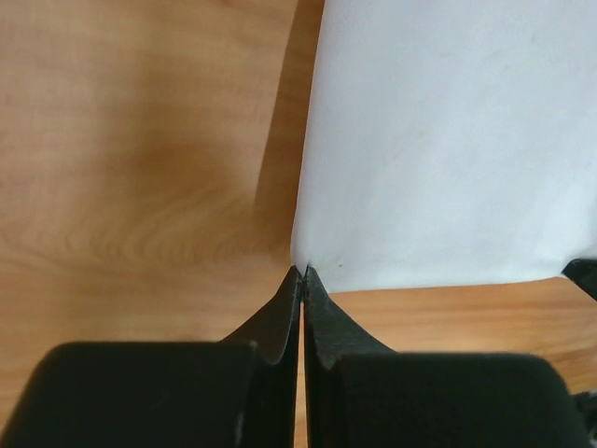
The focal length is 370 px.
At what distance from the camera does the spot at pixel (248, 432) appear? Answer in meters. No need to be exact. about 0.03 m
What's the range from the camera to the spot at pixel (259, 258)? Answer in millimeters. about 159 mm
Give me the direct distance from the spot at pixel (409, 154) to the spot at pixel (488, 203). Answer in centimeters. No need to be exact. about 6 cm
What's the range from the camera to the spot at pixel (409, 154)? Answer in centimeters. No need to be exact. about 16 cm
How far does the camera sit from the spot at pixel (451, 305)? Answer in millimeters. about 228 mm
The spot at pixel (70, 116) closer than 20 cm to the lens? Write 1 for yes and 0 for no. 1
